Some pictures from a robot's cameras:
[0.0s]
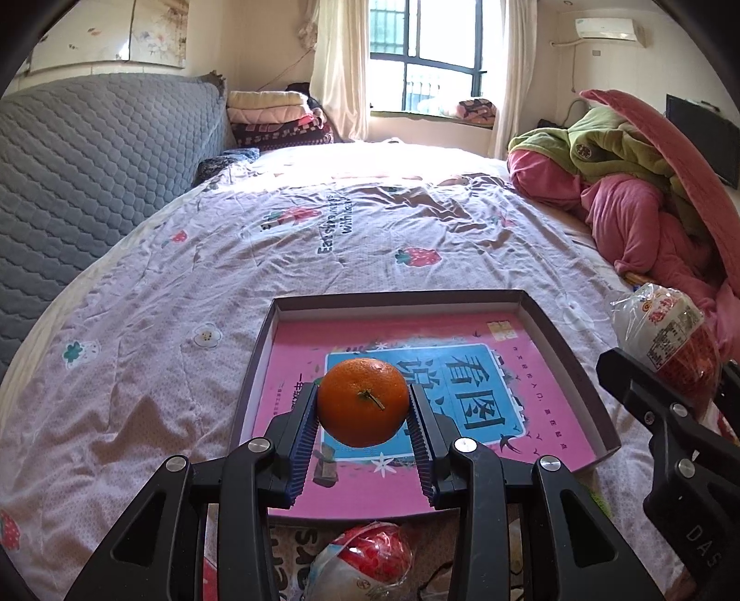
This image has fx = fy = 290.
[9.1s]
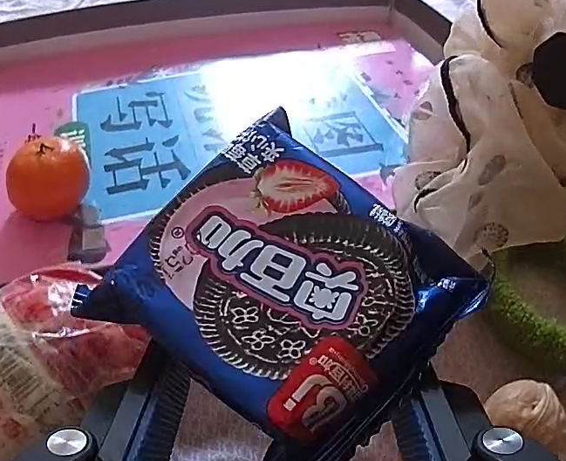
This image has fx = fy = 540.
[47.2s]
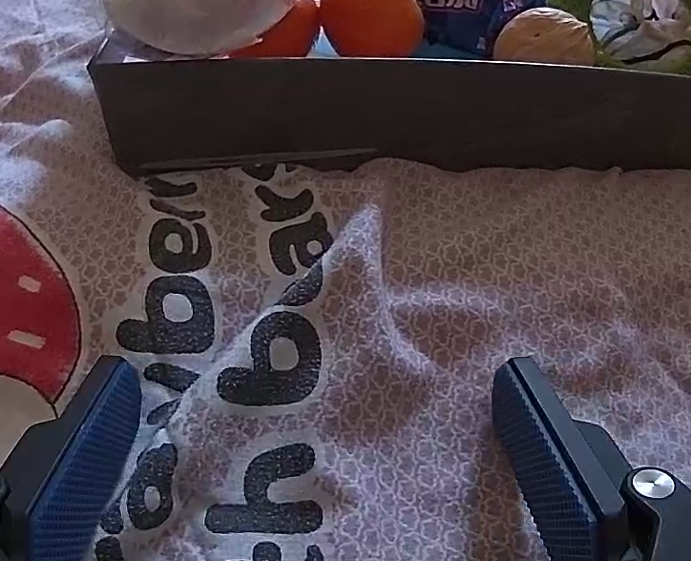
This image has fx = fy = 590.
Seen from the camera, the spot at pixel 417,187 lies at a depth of 0.163 m.
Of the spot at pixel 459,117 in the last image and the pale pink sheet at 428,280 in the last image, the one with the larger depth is the spot at pixel 459,117 in the last image.
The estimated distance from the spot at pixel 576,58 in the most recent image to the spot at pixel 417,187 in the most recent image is 0.069 m.
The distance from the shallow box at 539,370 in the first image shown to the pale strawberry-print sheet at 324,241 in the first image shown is 0.367 m.
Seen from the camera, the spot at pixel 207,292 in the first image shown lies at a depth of 0.341 m.
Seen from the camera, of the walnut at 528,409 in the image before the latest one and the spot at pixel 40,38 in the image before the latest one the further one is the spot at pixel 40,38 in the image before the latest one.
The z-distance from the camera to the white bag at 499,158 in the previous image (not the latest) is 0.119 m.
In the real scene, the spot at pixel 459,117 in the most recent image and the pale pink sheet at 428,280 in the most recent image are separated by 0.053 m, point to point.
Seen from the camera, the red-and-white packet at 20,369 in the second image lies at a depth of 0.123 m.
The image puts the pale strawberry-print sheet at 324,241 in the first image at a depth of 0.455 m.
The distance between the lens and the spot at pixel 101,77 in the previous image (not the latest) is 0.305 m.
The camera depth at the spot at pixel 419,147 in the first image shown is 1.237 m.
